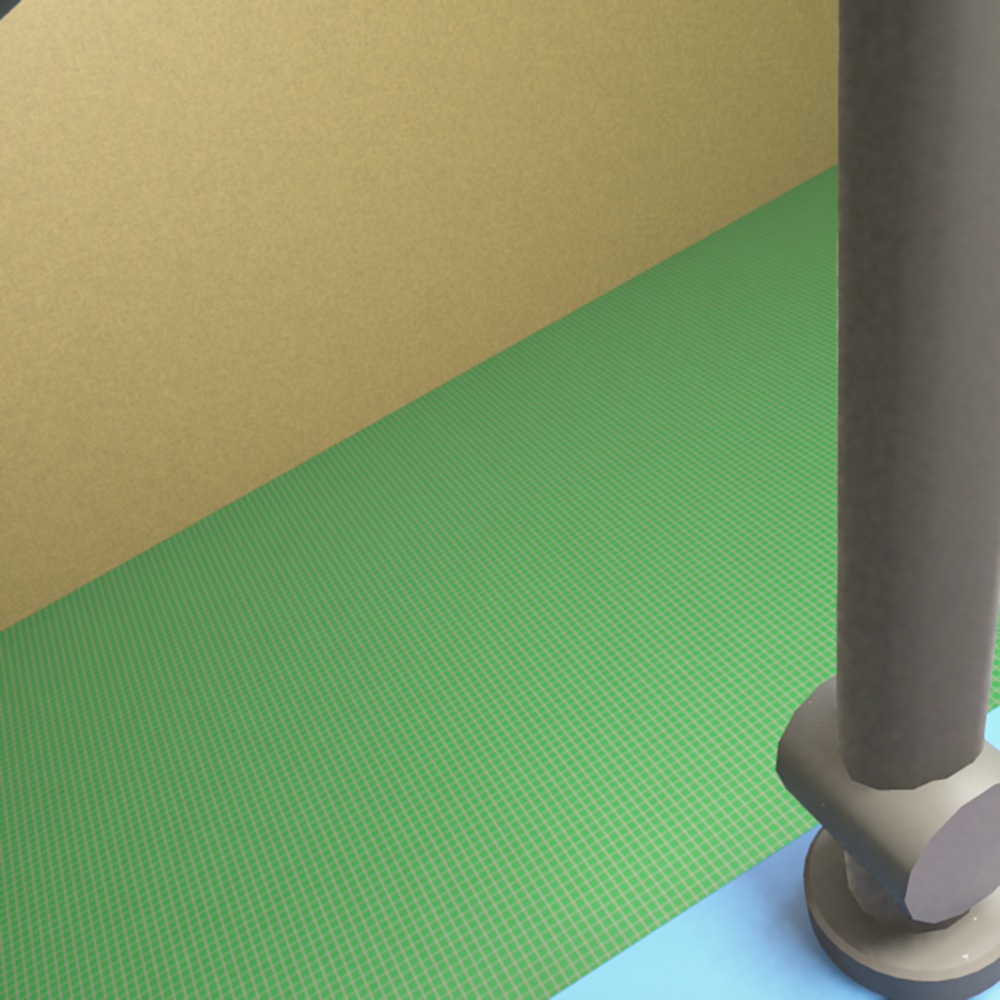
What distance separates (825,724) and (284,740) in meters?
1.71

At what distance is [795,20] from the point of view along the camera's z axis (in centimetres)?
327.2

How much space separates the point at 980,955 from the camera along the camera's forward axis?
62.1 centimetres

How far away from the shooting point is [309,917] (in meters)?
1.83

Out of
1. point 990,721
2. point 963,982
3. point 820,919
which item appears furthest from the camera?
point 990,721

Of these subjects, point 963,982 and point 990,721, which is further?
point 990,721

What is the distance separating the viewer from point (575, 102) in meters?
2.99

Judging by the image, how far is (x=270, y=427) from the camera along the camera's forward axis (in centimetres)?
289.9

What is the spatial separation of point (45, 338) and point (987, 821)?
7.860 ft

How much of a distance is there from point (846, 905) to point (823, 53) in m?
3.26

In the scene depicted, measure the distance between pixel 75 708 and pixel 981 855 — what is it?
2210 millimetres

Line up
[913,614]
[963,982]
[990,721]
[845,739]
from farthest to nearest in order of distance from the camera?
[990,721] → [963,982] → [845,739] → [913,614]

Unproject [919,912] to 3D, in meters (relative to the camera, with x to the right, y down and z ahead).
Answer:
(0.221, 0.217, 0.577)

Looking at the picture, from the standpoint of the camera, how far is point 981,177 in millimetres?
384

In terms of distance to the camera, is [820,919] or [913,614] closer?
[913,614]

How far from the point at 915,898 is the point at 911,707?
11.3 cm

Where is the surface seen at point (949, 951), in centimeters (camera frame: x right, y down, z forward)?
(25.7, 25.9, 62.7)

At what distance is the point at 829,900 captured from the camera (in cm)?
67.0

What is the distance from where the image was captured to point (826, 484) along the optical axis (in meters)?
2.35

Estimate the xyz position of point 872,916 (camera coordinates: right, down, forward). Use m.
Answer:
(0.223, 0.249, 0.654)

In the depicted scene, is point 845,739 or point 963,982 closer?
point 845,739

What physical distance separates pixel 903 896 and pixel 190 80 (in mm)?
2382

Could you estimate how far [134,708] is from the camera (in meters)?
2.37
